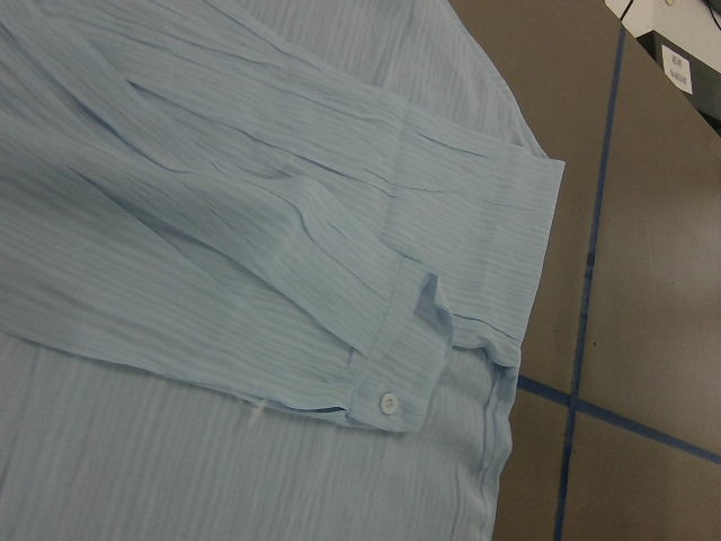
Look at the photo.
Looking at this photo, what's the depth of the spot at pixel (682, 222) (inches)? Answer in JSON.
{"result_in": 22.9}
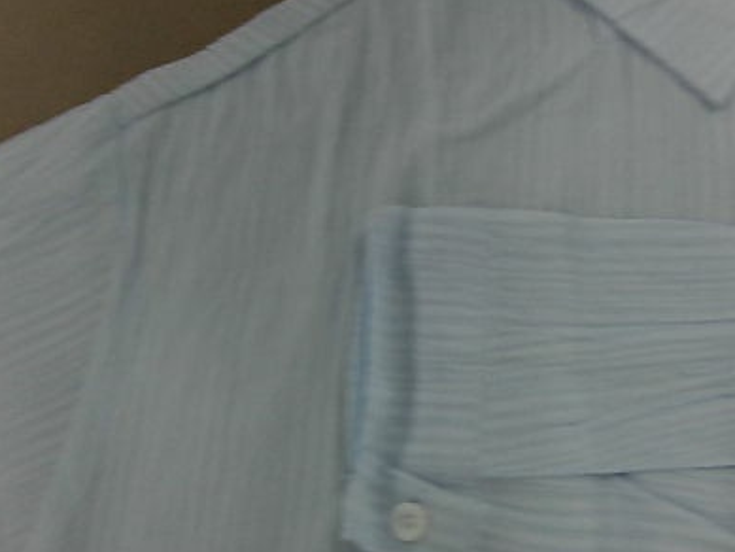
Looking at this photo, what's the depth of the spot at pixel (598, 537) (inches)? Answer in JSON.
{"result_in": 10.7}
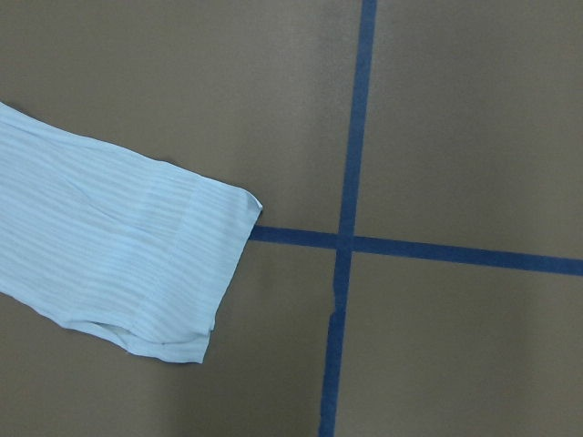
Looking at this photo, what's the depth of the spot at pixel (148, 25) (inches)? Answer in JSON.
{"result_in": 11.7}
